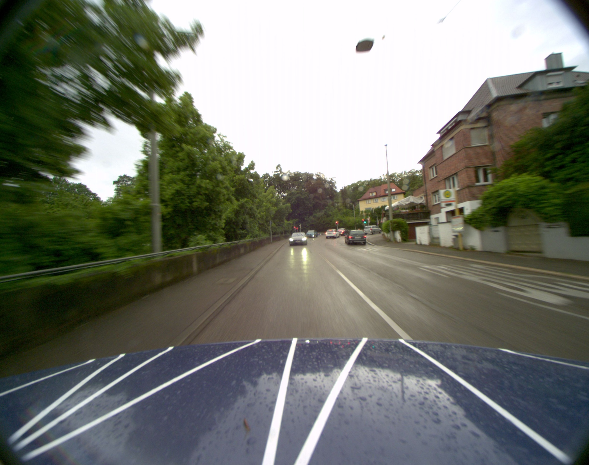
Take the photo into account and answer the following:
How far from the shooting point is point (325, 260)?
435 inches

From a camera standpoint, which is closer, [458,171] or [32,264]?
[32,264]

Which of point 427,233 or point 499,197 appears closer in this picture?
point 499,197

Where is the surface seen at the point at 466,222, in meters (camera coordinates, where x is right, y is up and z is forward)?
(8.80, 0.63, 10.64)

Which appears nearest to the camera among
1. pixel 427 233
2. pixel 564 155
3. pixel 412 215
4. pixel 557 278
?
pixel 557 278

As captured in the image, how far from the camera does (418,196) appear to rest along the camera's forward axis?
26.3 meters

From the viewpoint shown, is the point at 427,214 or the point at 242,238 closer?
the point at 242,238

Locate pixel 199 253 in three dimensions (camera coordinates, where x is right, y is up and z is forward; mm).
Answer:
(-3686, -698, 7896)

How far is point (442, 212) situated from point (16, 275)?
26.8m

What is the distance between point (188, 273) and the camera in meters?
6.73

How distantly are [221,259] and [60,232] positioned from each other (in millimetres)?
5450

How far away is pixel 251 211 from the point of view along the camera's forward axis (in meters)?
20.0

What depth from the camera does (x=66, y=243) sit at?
4.70 meters

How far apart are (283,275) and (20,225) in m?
6.54

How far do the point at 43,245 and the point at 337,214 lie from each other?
70.5 metres

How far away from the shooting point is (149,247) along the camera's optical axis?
690 centimetres

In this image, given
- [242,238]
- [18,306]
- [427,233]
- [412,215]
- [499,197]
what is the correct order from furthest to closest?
[412,215] > [242,238] > [427,233] > [499,197] > [18,306]

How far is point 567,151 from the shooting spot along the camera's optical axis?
33.2 feet

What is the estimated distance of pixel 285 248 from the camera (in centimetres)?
2038

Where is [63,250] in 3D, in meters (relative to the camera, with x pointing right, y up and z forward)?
(-5.21, -0.36, 4.65)

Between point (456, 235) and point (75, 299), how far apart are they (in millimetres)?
15109

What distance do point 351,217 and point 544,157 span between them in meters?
60.9

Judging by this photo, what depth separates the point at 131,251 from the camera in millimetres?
5787
